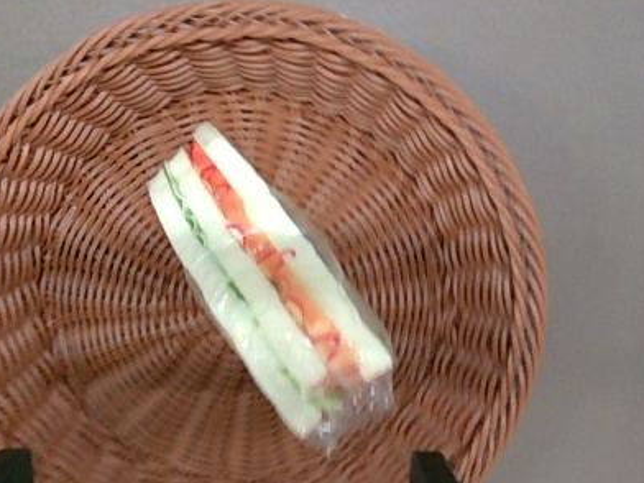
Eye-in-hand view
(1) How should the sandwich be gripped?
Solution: Grip it gently across its narrow width so the soft bread isn't crushed.
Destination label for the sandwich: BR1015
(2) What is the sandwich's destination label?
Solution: BR1015
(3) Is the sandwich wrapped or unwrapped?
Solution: Wrapped in clear plastic
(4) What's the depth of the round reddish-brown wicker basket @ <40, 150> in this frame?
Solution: 29.6 cm
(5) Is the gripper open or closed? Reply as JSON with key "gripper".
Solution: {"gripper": "open"}
